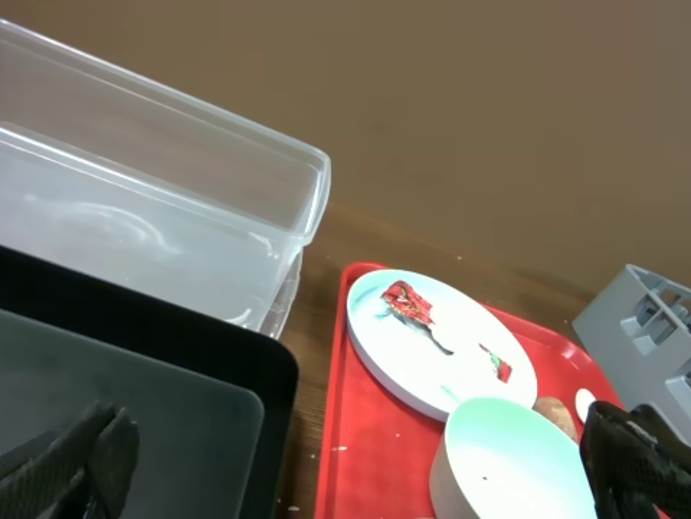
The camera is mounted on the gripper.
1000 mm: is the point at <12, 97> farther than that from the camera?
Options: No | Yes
No

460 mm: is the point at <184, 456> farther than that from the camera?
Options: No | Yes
No

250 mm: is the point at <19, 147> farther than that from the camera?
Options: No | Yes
Yes

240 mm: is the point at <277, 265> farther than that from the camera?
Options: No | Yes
Yes

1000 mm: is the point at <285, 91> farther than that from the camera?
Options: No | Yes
No

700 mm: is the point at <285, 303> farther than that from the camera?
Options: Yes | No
No

